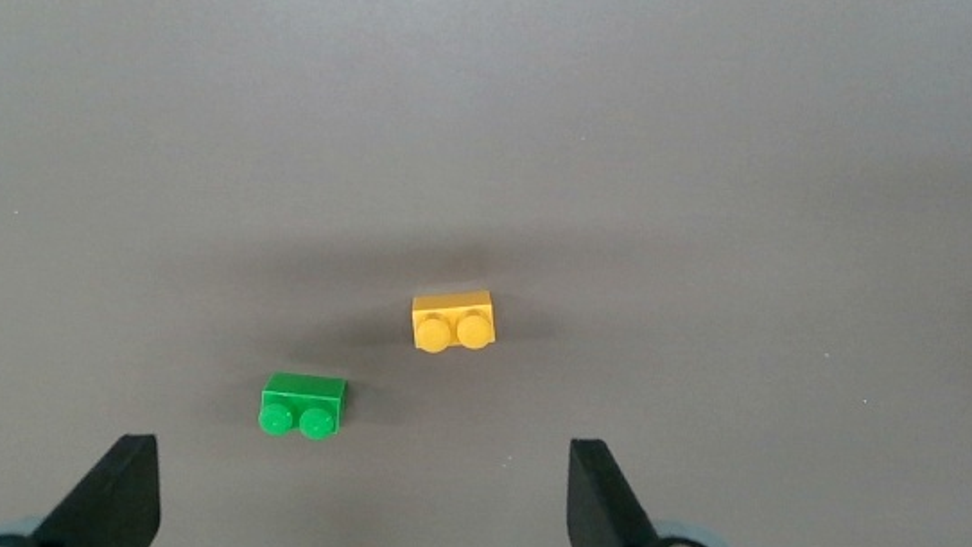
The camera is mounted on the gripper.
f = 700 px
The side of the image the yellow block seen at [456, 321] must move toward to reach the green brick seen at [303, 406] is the left.
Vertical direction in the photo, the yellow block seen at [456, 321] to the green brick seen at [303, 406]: down.
